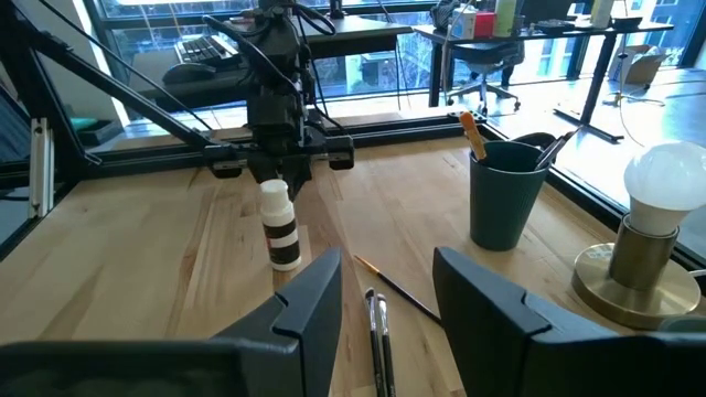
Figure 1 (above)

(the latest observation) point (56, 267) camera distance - 16.0 inches.
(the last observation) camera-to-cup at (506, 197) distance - 14.3 inches.
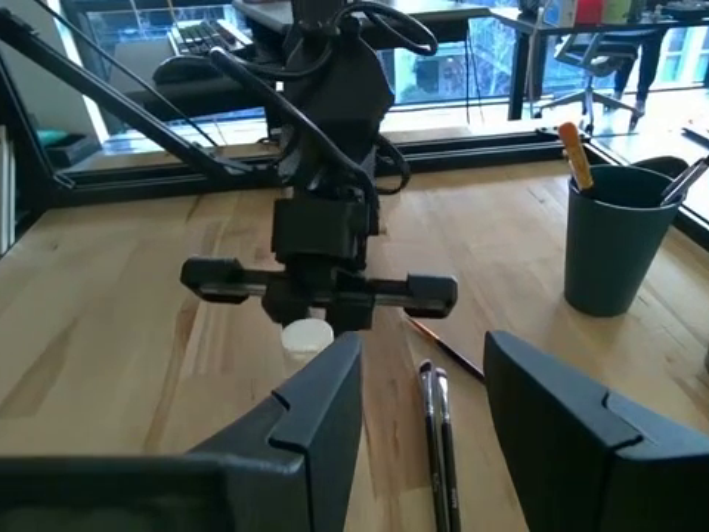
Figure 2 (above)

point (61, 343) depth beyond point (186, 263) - 3.5 inches.
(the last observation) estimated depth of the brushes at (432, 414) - 12.4 inches.
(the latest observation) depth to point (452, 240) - 20.0 inches.
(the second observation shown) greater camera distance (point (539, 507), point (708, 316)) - Point (708, 316).
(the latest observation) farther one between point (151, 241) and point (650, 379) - Point (151, 241).
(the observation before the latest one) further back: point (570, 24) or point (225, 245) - Point (570, 24).
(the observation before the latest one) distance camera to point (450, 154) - 25.0 inches.
